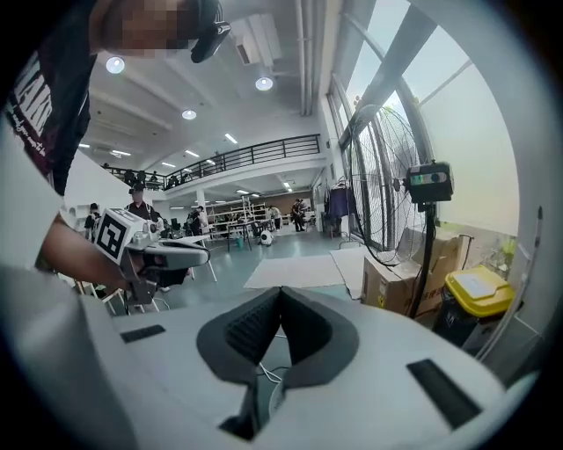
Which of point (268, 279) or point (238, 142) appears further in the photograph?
point (238, 142)

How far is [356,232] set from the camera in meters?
3.273

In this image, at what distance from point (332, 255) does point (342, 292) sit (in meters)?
1.115

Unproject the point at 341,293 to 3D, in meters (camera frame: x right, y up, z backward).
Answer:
(0.668, -0.778, -1.261)

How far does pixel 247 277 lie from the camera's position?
192.2cm

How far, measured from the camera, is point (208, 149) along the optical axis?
5.419 m

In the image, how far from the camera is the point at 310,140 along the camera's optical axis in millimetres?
4290

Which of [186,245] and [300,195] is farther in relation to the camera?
[300,195]

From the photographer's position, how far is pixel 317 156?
13.656 ft

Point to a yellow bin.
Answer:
(475, 289)

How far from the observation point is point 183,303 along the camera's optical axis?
4.127 ft

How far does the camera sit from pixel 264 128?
4.550 metres

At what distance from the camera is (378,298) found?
75.9cm

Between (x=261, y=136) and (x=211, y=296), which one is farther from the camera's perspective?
(x=261, y=136)

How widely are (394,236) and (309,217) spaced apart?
4.404 m

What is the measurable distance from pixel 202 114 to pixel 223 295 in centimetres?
629.1

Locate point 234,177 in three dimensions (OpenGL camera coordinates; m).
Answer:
(-1.731, 1.688, -4.721)

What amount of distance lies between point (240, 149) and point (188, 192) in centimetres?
294.1
